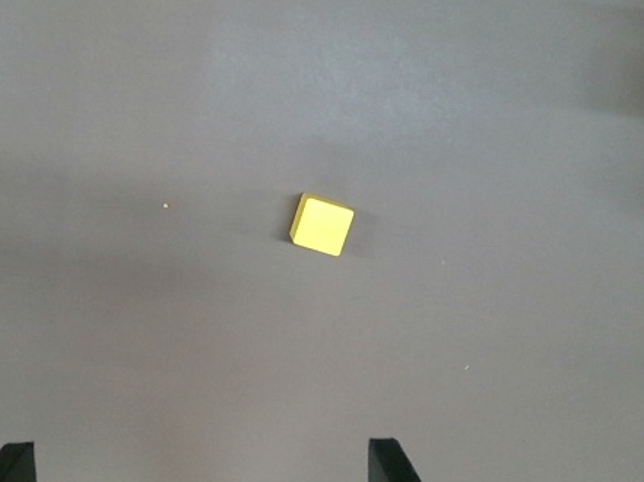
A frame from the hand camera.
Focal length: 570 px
**Not the length, the width: how wide is the block? Measure in millimetres. Number only.**
58

**depth from camera for the block
Measure in millimetres. Number only.**
575

